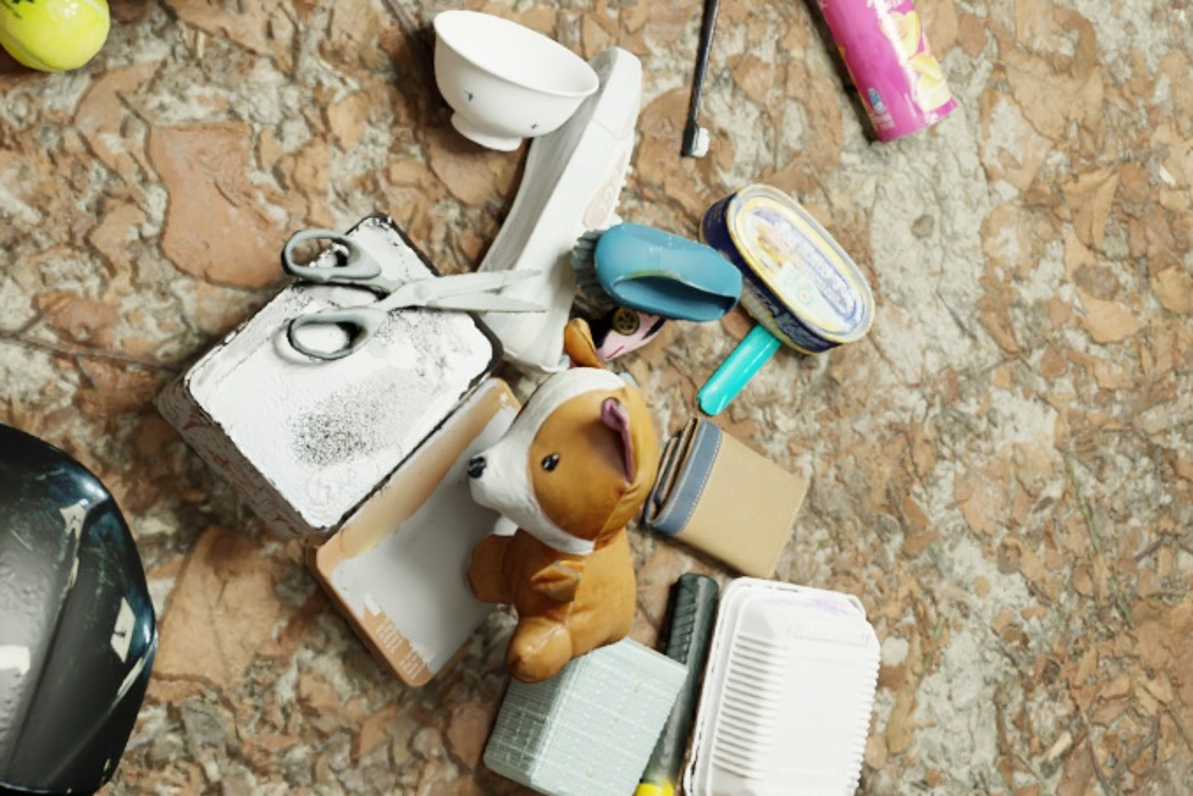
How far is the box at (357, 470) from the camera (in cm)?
103.0
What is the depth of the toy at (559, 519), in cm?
98.6
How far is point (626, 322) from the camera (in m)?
1.139
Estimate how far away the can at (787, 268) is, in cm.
122.0
